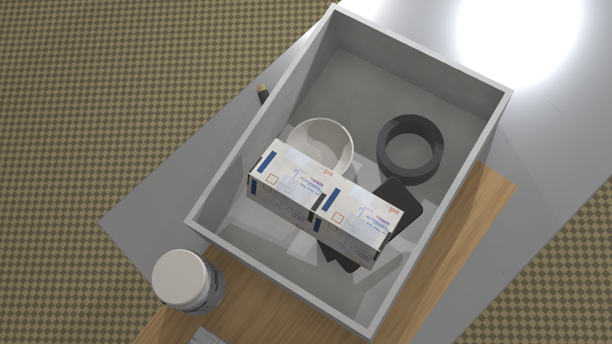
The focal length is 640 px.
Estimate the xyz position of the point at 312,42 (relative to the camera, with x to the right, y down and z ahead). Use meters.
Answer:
(0.010, -0.194, 0.956)

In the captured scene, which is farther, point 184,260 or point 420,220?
point 420,220

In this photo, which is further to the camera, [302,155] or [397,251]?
[397,251]

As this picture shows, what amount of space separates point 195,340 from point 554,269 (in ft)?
3.755

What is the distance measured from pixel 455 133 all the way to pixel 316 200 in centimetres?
28.6

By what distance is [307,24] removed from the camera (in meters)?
2.022

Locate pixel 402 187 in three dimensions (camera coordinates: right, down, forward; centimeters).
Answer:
(14.2, 2.3, 93.3)

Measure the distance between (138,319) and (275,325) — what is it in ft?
3.137

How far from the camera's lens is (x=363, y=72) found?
3.473ft

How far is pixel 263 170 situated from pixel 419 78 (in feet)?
1.014

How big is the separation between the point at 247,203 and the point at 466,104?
37.7cm

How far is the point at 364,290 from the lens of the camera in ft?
3.111

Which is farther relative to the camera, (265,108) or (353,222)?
(265,108)

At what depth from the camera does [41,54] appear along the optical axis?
208.8 centimetres

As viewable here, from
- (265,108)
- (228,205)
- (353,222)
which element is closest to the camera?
(353,222)

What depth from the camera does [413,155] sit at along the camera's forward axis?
100.5cm

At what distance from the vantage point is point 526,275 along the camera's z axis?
1715mm

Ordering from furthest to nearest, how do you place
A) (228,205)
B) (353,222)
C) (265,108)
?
(228,205), (265,108), (353,222)

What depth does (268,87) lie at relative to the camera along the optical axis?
107.2 centimetres

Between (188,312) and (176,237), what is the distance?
141 mm

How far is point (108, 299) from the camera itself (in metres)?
1.811

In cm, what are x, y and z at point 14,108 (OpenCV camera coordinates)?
(-93.0, -20.2, 203.5)

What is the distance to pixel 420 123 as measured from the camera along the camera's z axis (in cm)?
97.0
